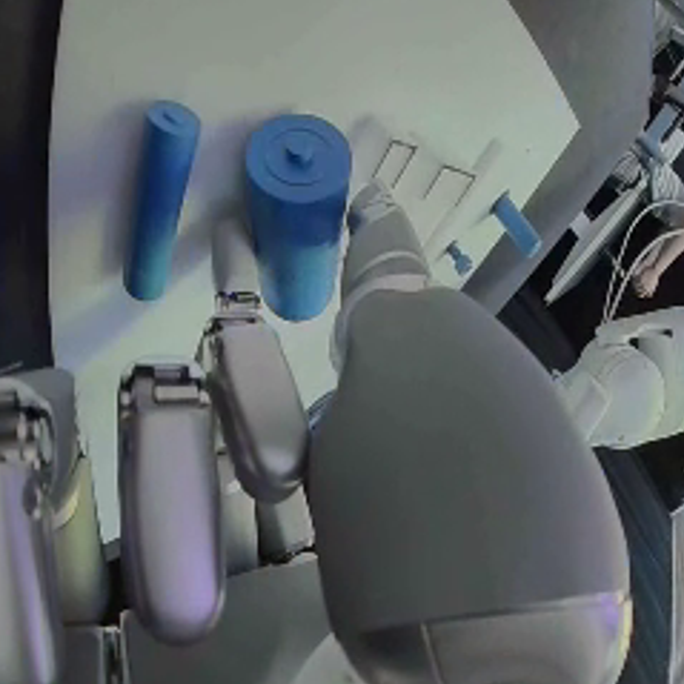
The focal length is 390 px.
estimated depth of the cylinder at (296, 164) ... 10.9 cm
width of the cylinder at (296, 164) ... 2.8 cm
